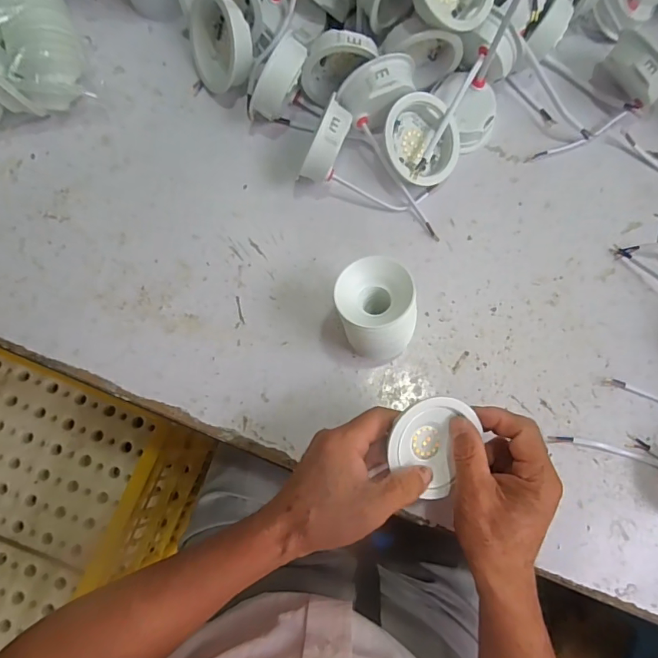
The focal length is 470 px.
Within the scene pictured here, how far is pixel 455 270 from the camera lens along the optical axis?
431 mm

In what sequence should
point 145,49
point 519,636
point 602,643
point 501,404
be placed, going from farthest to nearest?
point 602,643 > point 145,49 > point 501,404 > point 519,636

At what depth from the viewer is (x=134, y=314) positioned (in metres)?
0.433

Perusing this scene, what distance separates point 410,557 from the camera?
1.606 feet

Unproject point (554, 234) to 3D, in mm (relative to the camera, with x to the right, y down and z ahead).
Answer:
(209, -84, 435)

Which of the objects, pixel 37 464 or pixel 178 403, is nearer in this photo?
pixel 178 403

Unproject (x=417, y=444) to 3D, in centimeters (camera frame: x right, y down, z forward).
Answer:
(6.5, 8.5, 33.1)

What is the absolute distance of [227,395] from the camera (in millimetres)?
408

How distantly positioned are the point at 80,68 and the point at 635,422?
57.8 centimetres

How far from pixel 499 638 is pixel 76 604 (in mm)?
275

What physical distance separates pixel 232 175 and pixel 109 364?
7.93 inches

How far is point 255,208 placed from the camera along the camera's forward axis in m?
0.454

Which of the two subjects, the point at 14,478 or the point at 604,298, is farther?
the point at 14,478

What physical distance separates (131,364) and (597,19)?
534 millimetres

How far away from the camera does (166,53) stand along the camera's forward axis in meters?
0.497

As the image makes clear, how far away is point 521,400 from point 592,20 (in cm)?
38.1

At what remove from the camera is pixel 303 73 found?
43.7cm

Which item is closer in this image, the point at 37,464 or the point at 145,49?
the point at 145,49

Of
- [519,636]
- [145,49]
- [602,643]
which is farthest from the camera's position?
[602,643]

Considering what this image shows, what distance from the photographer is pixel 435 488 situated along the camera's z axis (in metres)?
0.319

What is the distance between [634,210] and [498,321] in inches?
6.71

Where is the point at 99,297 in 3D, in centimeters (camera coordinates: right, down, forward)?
(-19.7, -2.3, 43.9)

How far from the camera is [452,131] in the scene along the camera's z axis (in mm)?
437
